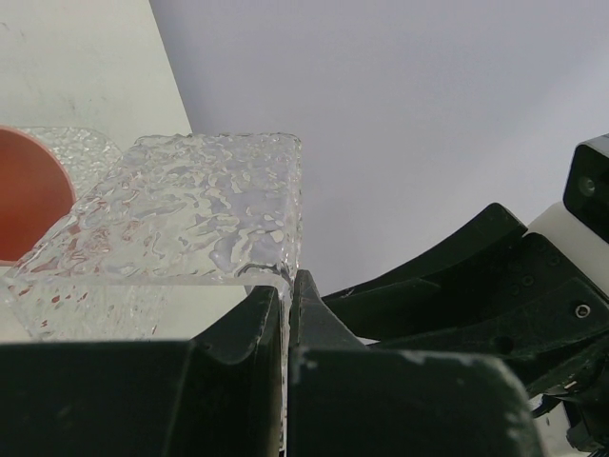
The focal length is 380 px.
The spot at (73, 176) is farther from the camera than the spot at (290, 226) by 300 millimetres.
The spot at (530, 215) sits 614 millimetres from the camera.
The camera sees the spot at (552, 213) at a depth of 194 millimetres.
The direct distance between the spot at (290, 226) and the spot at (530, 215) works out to 626 millimetres.
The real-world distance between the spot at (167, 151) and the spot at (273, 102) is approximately 514 millimetres.
